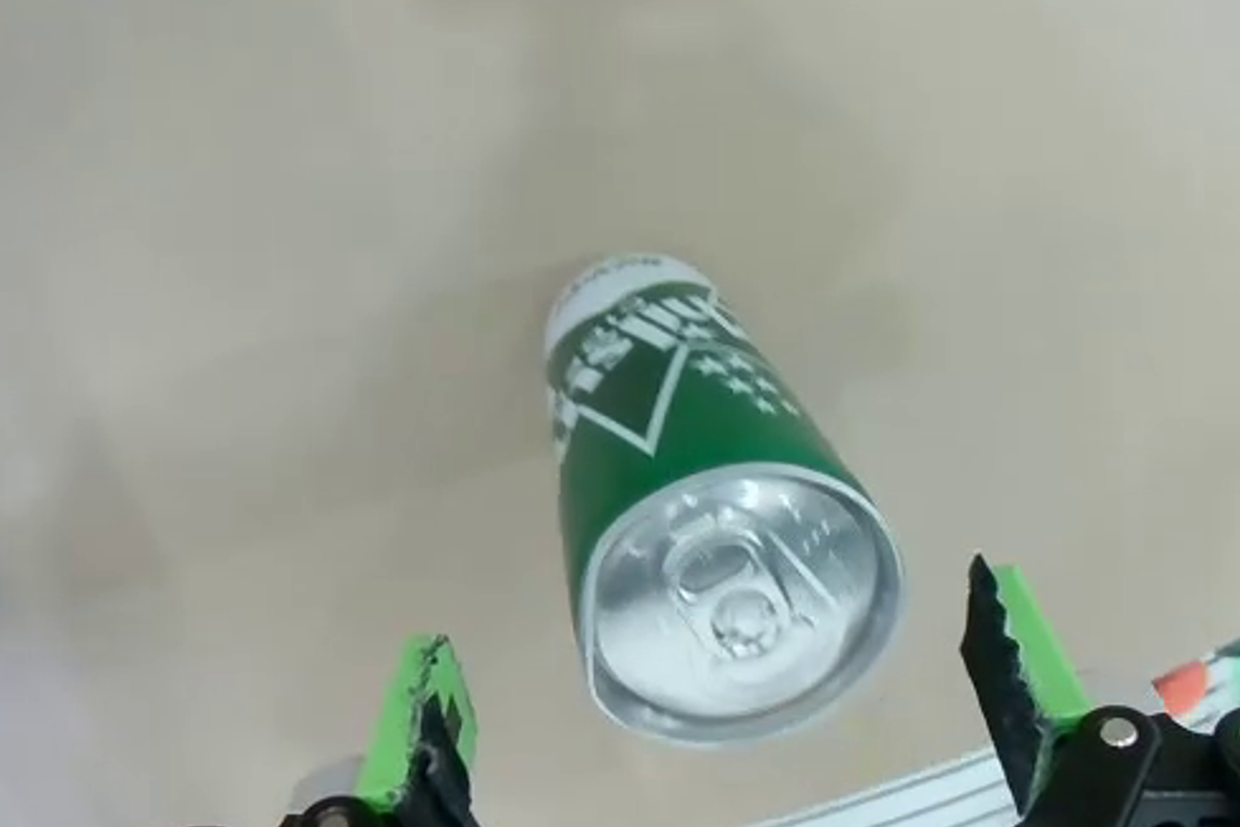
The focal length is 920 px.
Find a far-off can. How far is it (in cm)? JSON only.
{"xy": [731, 556], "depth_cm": 13.6}
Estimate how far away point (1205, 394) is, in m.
0.304
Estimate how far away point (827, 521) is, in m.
0.136
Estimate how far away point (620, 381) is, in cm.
17.3
